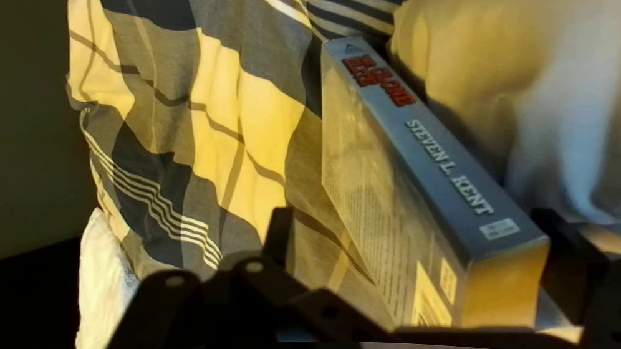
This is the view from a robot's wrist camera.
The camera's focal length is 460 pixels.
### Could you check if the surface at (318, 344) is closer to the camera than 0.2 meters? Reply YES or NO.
YES.

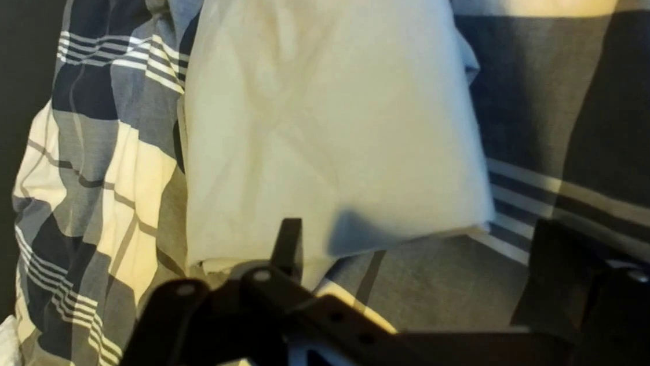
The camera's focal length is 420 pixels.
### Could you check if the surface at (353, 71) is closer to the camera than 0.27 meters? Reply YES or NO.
YES.

